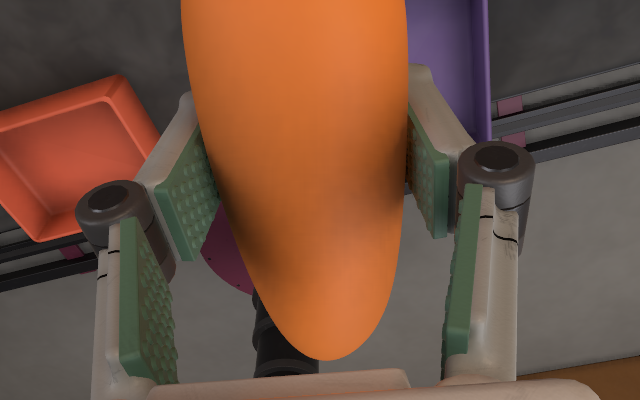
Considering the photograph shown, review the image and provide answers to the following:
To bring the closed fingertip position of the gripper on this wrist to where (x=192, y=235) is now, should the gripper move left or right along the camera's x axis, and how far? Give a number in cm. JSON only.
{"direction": "left", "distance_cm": 2.8}

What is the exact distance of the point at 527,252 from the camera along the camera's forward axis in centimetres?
165.6

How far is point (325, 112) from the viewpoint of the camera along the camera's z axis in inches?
4.38

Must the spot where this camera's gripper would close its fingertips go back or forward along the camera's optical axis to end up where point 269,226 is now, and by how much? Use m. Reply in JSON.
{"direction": "back", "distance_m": 0.027}

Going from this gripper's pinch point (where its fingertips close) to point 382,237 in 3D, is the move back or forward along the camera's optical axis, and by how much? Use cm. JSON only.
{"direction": "back", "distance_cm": 1.8}

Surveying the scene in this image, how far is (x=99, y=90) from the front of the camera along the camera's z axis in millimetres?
497

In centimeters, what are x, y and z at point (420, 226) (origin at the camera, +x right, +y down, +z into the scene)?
(30.1, 7.9, 158.8)

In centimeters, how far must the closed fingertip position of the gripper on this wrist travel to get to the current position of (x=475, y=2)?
35.8

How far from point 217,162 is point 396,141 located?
0.04 meters

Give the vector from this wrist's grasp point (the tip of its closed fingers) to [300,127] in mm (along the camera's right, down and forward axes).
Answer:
(-1, 6, -44)

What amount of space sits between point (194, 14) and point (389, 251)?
0.08 m

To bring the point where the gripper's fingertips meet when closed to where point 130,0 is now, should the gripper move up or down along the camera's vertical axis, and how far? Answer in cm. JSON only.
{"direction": "up", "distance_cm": 15.8}

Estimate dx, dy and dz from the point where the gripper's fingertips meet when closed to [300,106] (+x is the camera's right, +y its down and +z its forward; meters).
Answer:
(-0.001, 0.002, -0.046)

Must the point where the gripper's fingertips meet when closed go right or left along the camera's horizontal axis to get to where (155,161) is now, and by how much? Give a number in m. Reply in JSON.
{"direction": "left", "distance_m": 0.037}

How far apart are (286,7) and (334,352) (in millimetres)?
102

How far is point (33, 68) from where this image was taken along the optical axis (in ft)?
1.70

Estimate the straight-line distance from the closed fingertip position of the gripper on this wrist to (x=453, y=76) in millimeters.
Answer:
398

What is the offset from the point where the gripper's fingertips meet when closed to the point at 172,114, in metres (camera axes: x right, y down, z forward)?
(-0.150, -0.068, 0.394)

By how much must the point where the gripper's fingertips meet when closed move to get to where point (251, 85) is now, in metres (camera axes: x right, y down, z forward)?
(-0.011, -0.003, -0.046)

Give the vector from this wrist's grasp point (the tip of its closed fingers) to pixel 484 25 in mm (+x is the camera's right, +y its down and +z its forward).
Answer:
(140, -124, 284)
